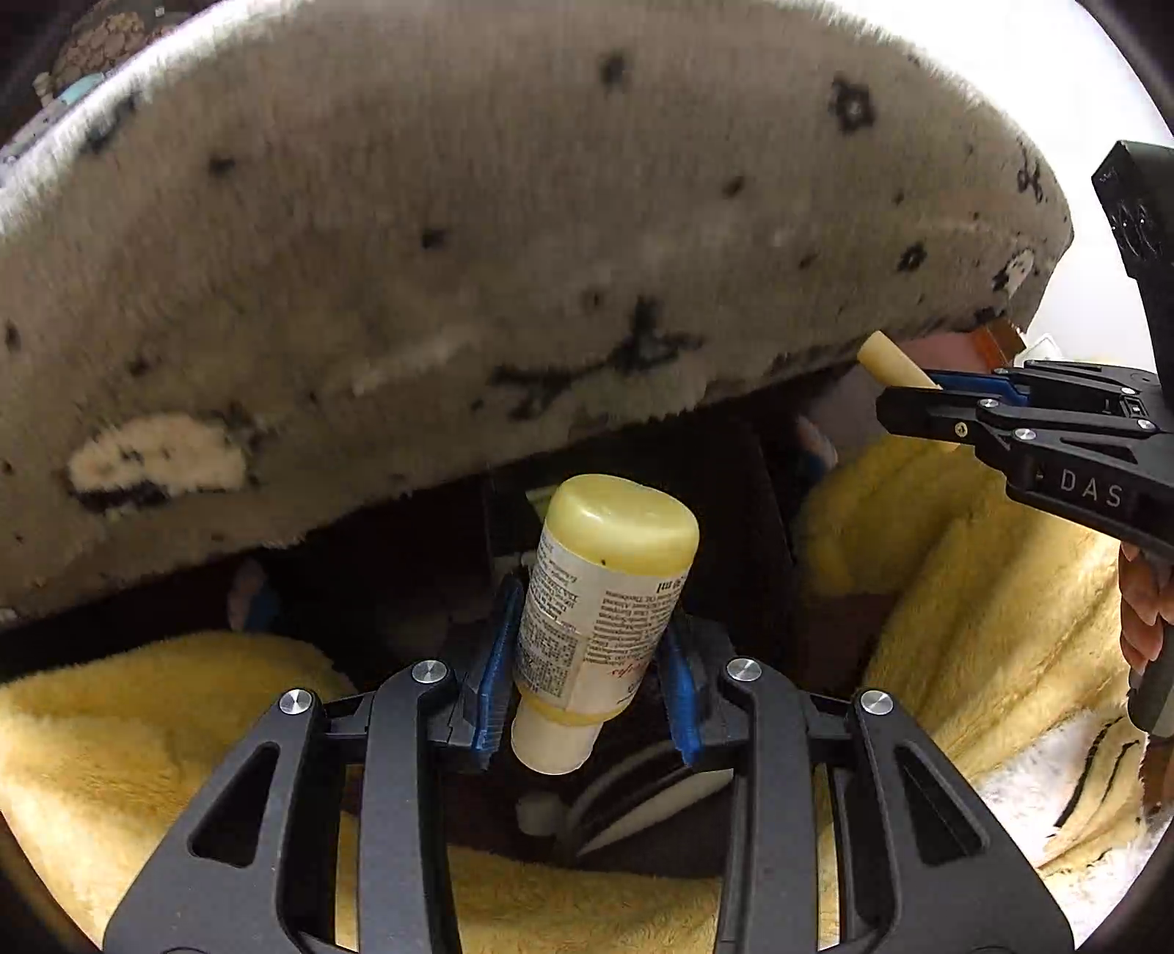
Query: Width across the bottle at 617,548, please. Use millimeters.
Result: The width across the bottle at 617,548 works out to 29 mm.
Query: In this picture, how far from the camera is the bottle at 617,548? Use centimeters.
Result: From the lens, the bottle at 617,548 is about 7.9 cm away.
